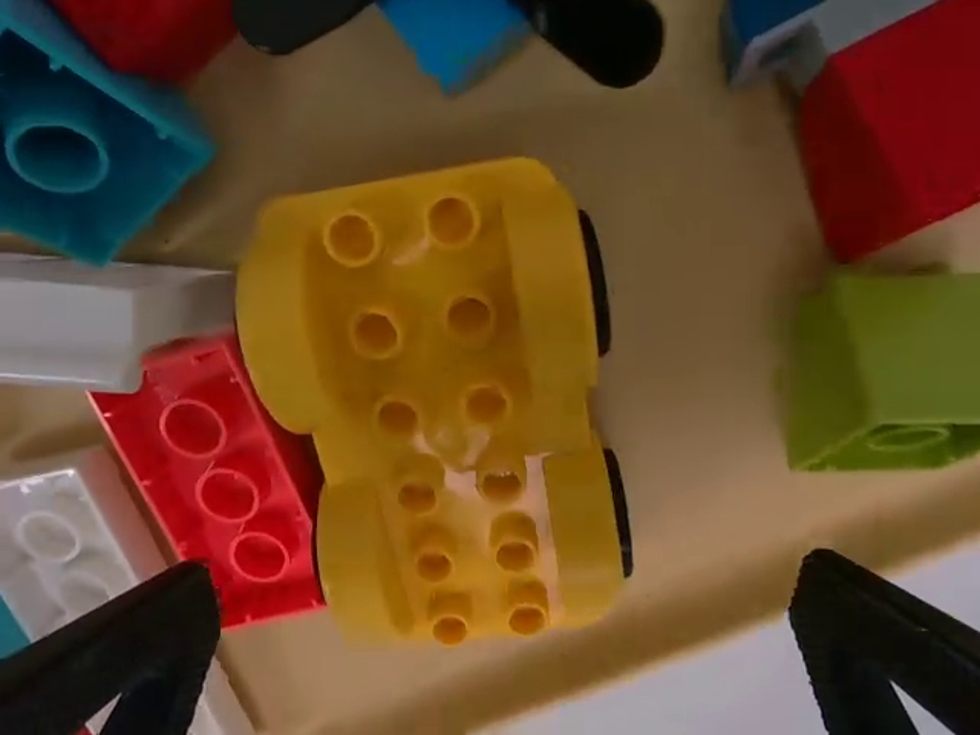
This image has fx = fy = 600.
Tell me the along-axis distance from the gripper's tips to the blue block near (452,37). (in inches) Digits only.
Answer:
1.3
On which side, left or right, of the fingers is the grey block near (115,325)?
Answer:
left
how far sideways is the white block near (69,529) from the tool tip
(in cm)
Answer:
left by 9.3
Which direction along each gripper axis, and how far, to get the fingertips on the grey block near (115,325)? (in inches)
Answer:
left by 2.3 / up by 1.6 / forward by 0.4
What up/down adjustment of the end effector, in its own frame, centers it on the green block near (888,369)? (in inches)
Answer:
up by 1.1
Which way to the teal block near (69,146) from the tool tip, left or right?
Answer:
left
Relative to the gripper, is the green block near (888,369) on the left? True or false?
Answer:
false
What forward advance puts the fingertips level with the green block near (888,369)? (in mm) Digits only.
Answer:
23
